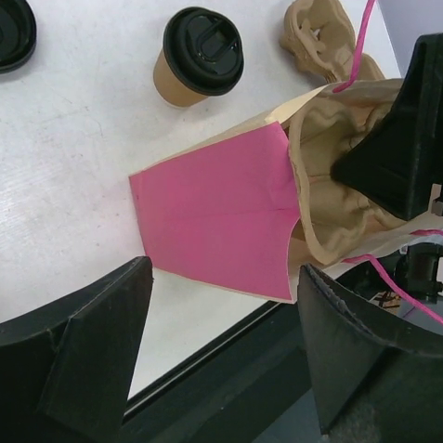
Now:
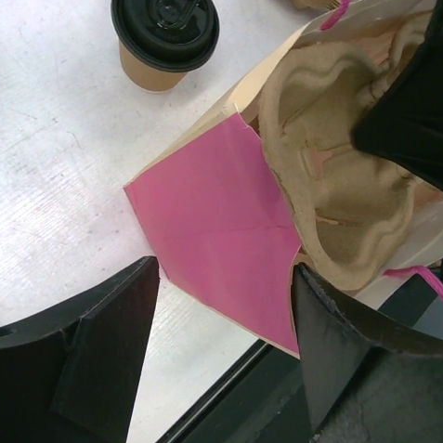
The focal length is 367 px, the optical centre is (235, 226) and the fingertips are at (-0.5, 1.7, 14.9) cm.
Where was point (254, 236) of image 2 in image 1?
[256, 216]
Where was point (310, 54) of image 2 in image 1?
[323, 102]
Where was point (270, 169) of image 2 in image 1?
[291, 162]
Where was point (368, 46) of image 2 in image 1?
[354, 113]
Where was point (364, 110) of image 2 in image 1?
[343, 153]
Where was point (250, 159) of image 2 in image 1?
[278, 153]
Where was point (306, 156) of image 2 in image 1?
[305, 170]
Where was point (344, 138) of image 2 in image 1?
[325, 170]
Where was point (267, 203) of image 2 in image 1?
[277, 190]
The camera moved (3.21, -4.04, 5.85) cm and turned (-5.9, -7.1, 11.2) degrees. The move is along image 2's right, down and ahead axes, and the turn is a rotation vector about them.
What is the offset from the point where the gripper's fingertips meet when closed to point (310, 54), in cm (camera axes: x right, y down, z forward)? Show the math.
Same point in image 1: (323, 102)
Lens distortion: small
With the camera's turn undone = (323, 102) rotated by (5.9, 7.1, -11.2) degrees = (346, 32)
Parallax in x = 346 − 310 = 36 px
Pixels from centre = 346 − 235 = 111 px
Depth = (focal length × move right − pixels from centre × move ahead) ÷ parallax = (367 × 3.21 − 111 × 5.85) ÷ 36 = (1178.07 − 649.35) ÷ 36 = 528.72 ÷ 36 = 14.7 cm
Right of the camera = (x − centre x) × depth ÷ focal length = (310 − 235) × 14.7 ÷ 367 = 3.0 cm
Down from the camera = (y − centre y) × depth ÷ focal length = (54 − 226) × 14.7 ÷ 367 = -6.9 cm
From the fingertips = (right, down, depth) − fingertips = (3.0, -6.9, 14.7) − (-0.5, 1.7, 14.9) = (3.5, -8.6, -0.2) cm
Would closing now pinch that exact spot? no
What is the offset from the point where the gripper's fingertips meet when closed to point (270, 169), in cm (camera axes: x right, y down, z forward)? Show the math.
Same point in image 1: (291, 162)
Lens distortion: small
With the camera's turn undone = (291, 162) rotated by (5.9, 7.1, -11.2) degrees = (322, 105)
Parallax in y = 105 − 169 = -64 px
Pixels from centre = 105 − 226 = -121 px
Depth = (focal length × move down − pixels from centre × move ahead) ÷ parallax = (367 × (-4.04) − (-121) × 5.85) ÷ (-64) = (-1482.68 − (-707.85)) ÷ (-64) = -774.83 ÷ (-64) = 12.1 cm
Right of the camera = (x − centre x) × depth ÷ focal length = (270 − 235) × 12.1 ÷ 367 = 1.2 cm
Down from the camera = (y − centre y) × depth ÷ focal length = (169 − 226) × 12.1 ÷ 367 = -1.9 cm
From the fingertips = (right, down, depth) − fingertips = (1.2, -1.9, 12.1) − (-0.5, 1.7, 14.9) = (1.7, -3.6, -2.8) cm
Would closing now pinch that exact spot? no
